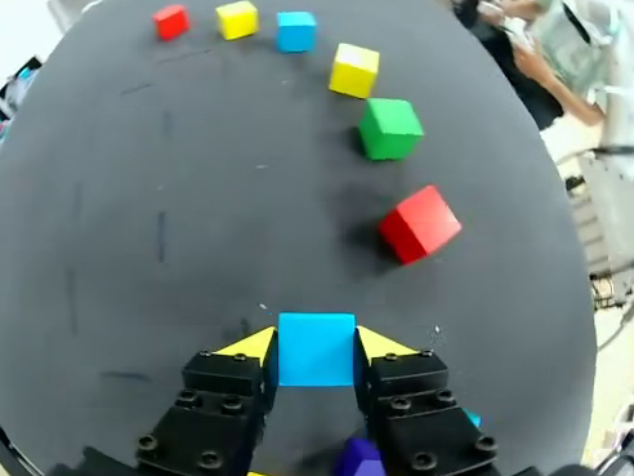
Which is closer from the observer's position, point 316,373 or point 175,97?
point 316,373

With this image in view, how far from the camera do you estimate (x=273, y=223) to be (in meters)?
0.159

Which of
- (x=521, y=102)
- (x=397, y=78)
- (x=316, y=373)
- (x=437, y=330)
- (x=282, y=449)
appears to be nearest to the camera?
(x=316, y=373)

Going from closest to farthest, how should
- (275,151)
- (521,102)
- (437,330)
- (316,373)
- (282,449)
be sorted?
(316,373) → (282,449) → (437,330) → (275,151) → (521,102)

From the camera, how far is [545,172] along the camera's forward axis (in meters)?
0.204

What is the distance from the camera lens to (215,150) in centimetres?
16.9

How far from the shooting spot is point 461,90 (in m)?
0.218

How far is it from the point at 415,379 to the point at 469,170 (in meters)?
0.179

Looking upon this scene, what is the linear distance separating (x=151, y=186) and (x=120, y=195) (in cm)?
2.7

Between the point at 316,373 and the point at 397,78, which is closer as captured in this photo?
the point at 316,373

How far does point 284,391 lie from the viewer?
0.435 ft

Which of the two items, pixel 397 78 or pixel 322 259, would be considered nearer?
pixel 322 259

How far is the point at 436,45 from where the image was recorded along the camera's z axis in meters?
0.240

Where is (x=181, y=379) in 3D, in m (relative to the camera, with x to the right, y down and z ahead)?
(-0.078, 0.083, 0.127)

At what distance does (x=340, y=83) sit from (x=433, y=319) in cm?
18.1

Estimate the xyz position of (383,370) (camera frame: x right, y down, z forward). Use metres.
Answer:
(0.020, 0.040, 0.073)

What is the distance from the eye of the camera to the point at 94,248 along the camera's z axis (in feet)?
0.461

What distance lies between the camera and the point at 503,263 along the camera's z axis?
16.8 centimetres

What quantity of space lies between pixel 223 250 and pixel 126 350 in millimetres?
92

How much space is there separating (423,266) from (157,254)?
0.541 ft

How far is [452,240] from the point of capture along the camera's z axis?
168 millimetres

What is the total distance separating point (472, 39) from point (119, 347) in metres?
0.517

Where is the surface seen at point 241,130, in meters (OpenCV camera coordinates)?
(-0.053, -0.075, 0.176)
